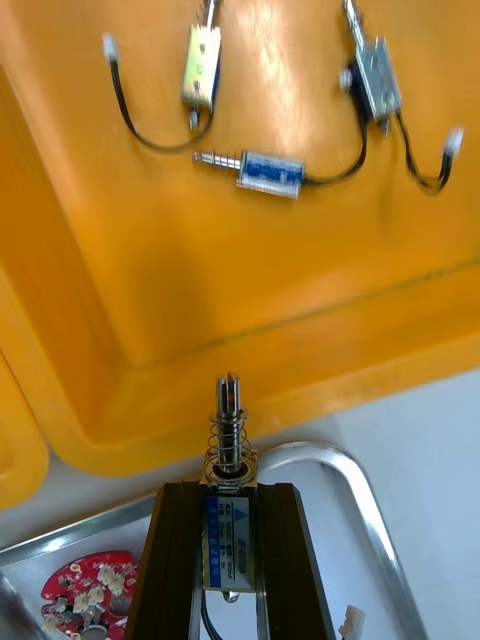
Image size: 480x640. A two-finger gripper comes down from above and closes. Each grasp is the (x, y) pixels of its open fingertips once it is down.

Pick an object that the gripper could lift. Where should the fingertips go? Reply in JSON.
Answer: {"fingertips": [[102, 113], [158, 96]]}

